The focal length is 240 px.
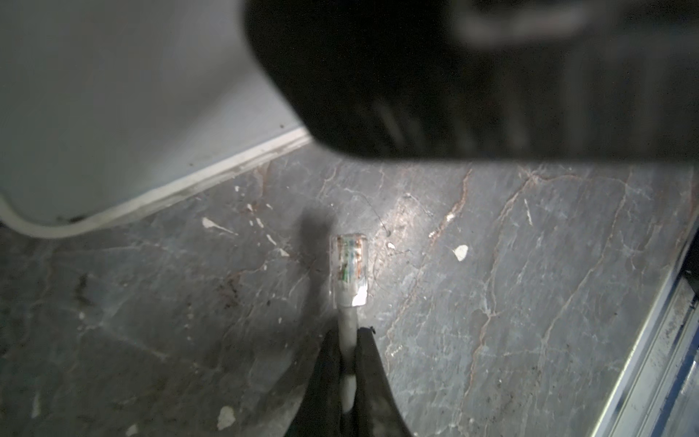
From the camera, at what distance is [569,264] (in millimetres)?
139

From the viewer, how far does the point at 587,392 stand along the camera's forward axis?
0.488 ft

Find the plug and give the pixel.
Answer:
[350, 267]

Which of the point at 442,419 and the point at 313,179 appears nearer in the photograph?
the point at 313,179

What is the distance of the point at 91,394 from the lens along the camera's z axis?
0.246 ft

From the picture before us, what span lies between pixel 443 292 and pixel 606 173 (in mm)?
128

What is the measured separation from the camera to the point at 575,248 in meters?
0.140

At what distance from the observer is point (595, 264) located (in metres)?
0.146

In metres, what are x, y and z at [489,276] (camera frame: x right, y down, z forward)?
(0.070, 0.032, 0.121)

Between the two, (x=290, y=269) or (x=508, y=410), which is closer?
(x=290, y=269)

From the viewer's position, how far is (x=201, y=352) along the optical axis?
0.274 ft

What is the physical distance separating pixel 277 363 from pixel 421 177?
0.090 metres

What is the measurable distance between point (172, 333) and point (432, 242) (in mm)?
103

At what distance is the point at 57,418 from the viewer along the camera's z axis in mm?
73

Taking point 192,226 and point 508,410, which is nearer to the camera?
point 192,226

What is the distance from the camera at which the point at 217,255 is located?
0.275ft

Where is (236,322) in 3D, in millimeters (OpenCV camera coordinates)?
(-40, 38, 87)

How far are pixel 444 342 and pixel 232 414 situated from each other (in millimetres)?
91
